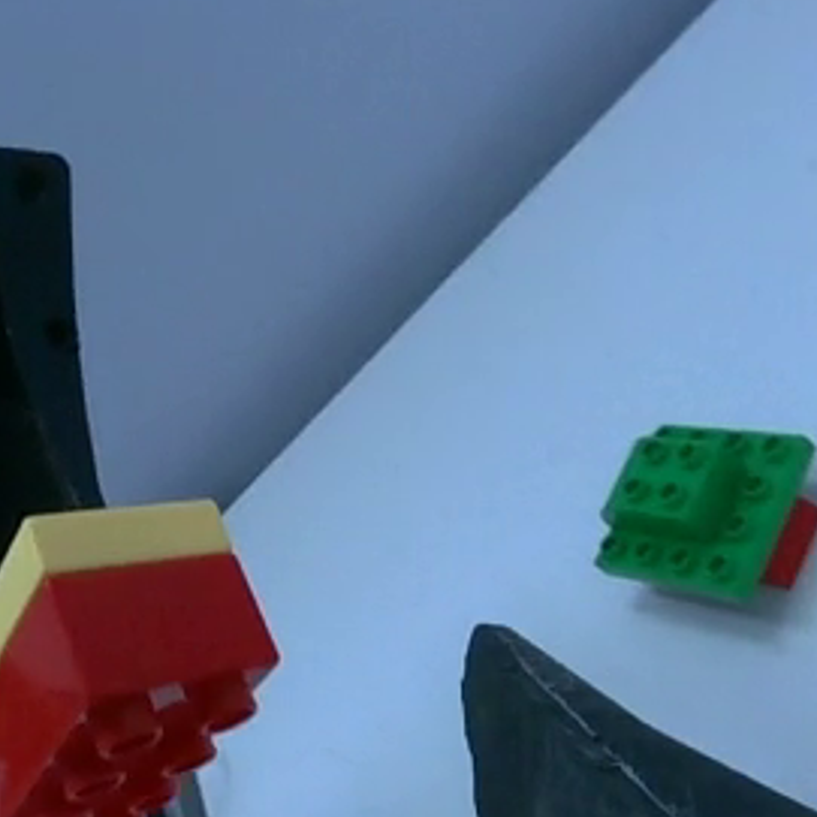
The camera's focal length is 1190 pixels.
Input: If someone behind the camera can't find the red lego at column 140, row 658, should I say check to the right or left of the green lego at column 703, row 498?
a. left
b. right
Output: a
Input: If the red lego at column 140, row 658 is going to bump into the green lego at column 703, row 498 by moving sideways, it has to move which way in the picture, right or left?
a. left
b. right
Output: b
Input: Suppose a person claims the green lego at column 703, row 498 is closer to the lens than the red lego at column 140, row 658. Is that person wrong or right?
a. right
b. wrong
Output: b
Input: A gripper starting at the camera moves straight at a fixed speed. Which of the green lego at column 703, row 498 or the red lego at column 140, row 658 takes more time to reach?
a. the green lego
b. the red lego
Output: a
